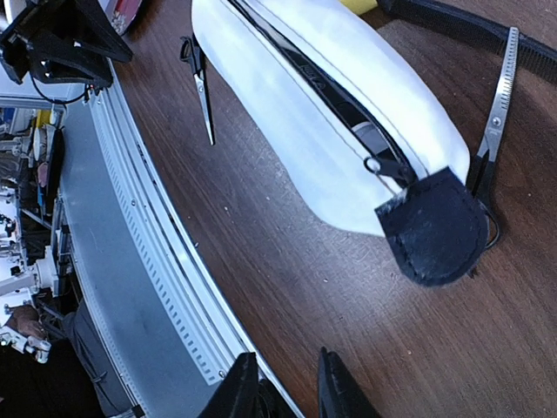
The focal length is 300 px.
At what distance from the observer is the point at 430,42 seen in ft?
0.549

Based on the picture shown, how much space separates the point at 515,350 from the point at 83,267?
86.1 cm

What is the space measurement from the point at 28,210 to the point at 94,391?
3.007 meters

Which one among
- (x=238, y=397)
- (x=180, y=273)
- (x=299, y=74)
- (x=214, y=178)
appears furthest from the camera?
(x=180, y=273)

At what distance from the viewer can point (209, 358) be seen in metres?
0.333

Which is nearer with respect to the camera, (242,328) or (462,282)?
(462,282)

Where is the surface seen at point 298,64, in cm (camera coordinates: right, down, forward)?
(0.7, -6.6, 12.6)

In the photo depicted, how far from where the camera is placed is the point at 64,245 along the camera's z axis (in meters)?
0.730

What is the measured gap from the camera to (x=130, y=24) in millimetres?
398

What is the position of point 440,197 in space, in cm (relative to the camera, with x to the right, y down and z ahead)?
(5.1, -0.3, 8.6)

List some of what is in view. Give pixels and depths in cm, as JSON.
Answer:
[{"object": "black comb", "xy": [487, 35], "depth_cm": 14.0}]

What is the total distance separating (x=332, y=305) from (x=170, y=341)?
28.8 centimetres

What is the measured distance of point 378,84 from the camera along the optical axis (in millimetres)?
110

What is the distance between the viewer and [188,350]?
0.360m

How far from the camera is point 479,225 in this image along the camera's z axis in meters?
0.076

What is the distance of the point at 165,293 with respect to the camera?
14.91 inches

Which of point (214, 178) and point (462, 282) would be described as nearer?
point (462, 282)

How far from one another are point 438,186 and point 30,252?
3.911 m
